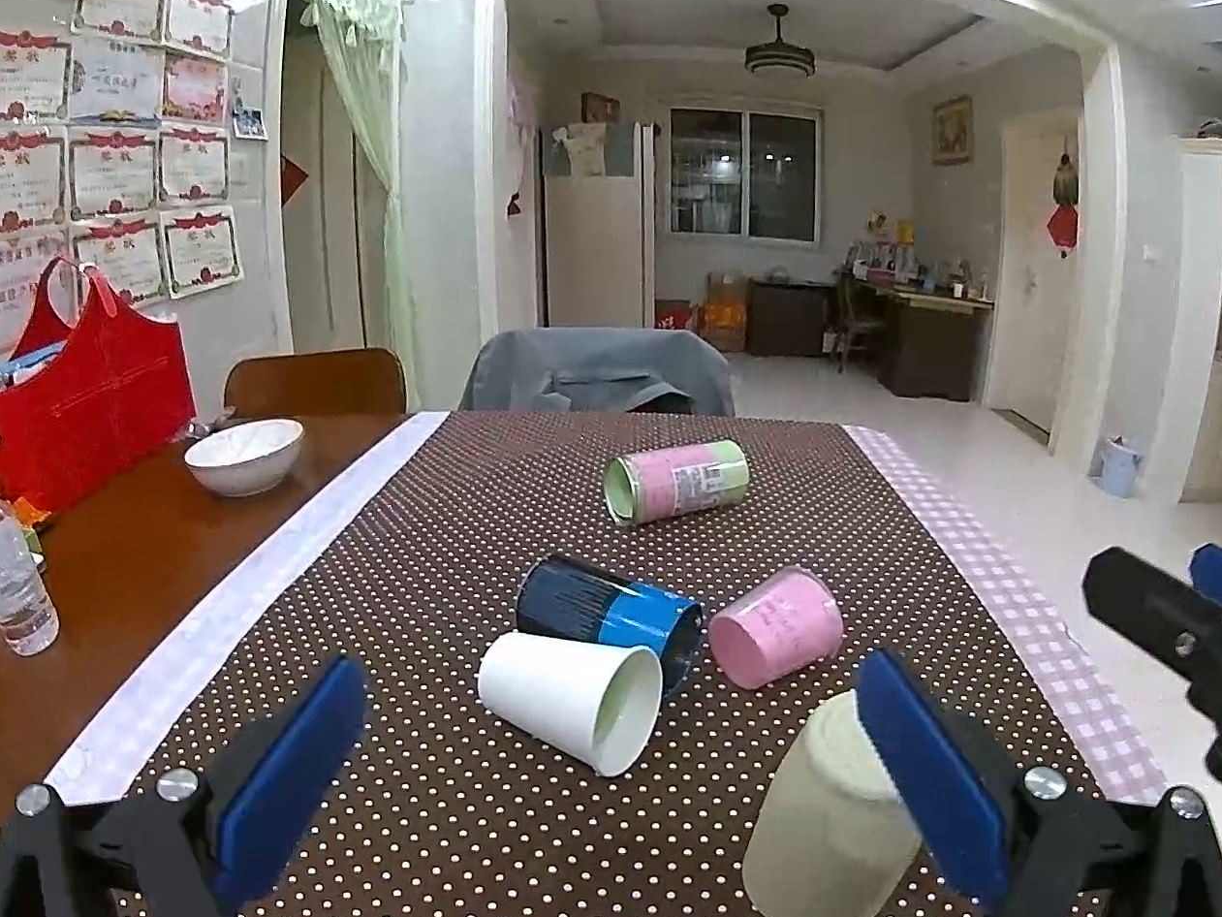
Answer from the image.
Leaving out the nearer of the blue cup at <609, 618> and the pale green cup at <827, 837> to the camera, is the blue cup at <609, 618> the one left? yes
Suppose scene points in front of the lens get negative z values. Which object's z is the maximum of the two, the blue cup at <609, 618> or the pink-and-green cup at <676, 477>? the blue cup
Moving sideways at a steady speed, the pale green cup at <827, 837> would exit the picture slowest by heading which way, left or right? left
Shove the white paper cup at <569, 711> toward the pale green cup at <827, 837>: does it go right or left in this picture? right
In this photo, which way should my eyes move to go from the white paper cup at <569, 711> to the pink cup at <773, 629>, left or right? right
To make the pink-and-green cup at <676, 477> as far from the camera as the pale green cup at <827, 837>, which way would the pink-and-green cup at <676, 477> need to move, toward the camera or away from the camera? toward the camera
